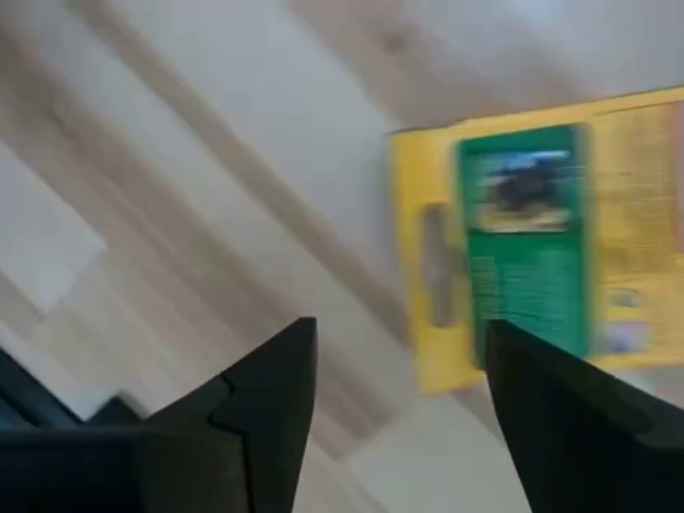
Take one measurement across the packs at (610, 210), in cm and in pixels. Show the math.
Physical size ≈ 6.9 cm
Edges: (599, 101), (628, 368)
Apparent size = √((628 - 599)² + (368 - 101)²) = 269 px
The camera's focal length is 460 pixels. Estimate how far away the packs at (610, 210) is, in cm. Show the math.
Depth = focal length × physical size / apparent size = 460 × 6.9 / 269 = 11.8 cm
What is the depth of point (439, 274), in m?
0.121
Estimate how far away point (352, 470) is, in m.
0.146
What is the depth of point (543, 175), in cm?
11.2
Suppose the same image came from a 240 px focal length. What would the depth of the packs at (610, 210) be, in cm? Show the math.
Depth = focal length × physical size / apparent size = 240 × 6.9 / 269 = 6.2 cm
